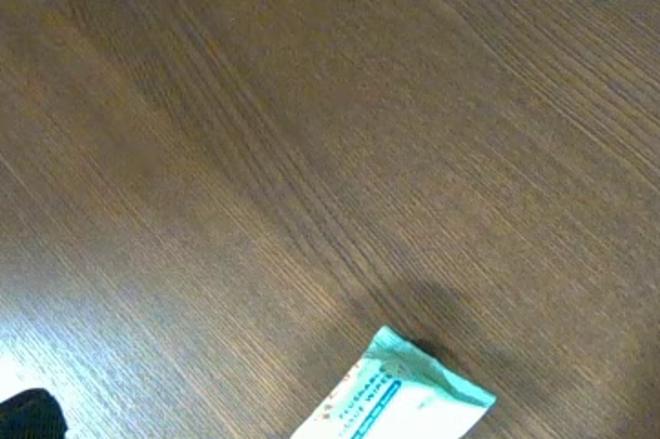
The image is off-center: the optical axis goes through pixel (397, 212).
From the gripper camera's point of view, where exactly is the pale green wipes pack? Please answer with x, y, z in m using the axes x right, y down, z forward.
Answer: 0.004, 0.094, 0.288
